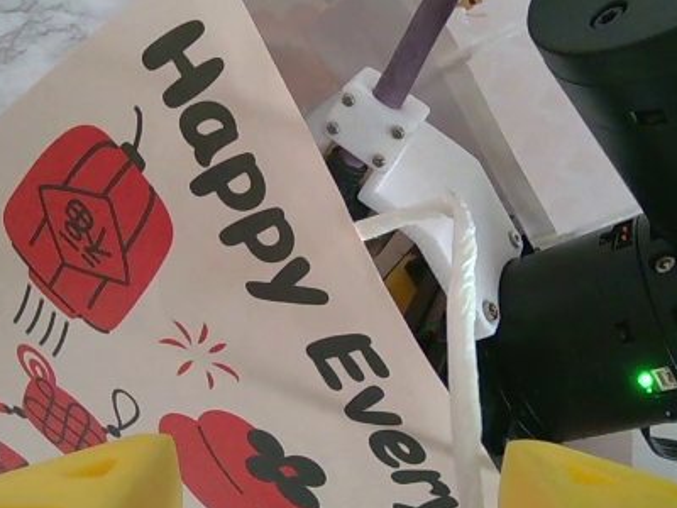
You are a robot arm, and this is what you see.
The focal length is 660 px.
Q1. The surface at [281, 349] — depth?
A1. 6.4 inches

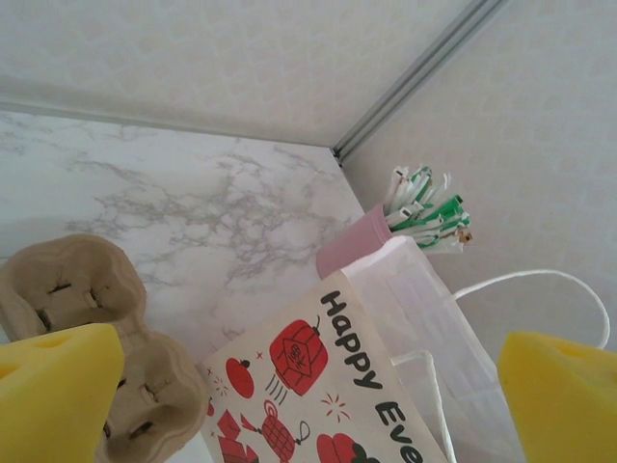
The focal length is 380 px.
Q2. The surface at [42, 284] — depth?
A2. 13.4 inches

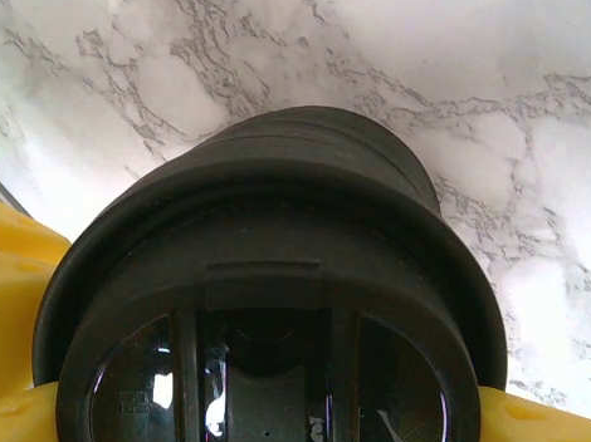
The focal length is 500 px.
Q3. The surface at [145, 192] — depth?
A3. 3.1 inches

